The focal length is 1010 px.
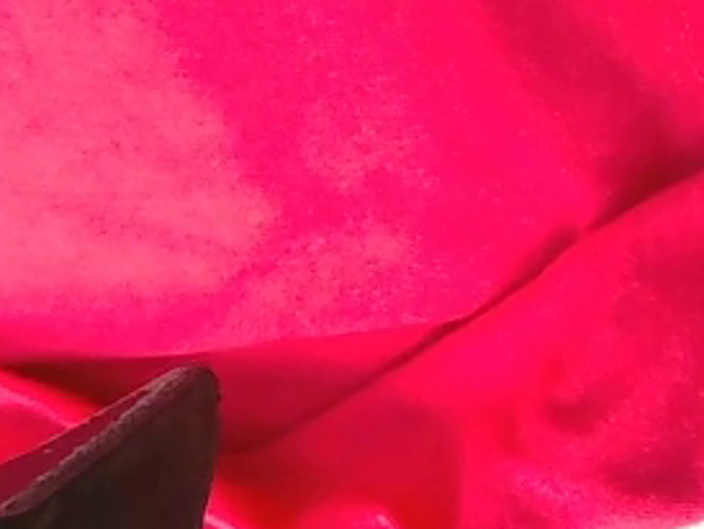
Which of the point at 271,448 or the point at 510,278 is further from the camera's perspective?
the point at 271,448

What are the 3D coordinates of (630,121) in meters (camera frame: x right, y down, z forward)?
(0.041, -0.021, 0.144)

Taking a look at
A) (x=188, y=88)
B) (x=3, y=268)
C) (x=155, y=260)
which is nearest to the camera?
(x=188, y=88)

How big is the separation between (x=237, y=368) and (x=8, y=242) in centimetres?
5.5

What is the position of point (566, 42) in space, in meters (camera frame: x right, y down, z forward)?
(0.031, -0.032, 0.142)

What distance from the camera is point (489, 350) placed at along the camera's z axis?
16.6 cm

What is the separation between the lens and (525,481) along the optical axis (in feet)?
0.51

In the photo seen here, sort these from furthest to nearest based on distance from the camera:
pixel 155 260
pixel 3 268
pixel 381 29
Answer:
pixel 3 268 > pixel 155 260 > pixel 381 29

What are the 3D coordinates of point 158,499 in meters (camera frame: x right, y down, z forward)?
(-0.023, 0.029, 0.130)

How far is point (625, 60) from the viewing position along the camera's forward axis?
0.14m

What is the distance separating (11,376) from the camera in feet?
0.78

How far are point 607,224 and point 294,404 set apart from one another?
0.250 ft

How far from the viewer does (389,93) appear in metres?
0.16

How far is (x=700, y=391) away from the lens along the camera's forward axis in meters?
0.14

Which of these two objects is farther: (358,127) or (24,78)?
(24,78)

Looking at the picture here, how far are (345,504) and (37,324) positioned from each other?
0.09 meters

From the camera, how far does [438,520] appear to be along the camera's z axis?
16.7 centimetres

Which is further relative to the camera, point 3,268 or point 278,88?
point 3,268

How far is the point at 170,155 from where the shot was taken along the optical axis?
0.614 feet

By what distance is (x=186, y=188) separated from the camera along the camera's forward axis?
7.47 inches

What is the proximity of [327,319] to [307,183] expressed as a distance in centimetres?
2.6

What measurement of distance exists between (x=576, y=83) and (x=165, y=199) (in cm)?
8.4

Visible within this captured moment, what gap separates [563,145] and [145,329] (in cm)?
10.1
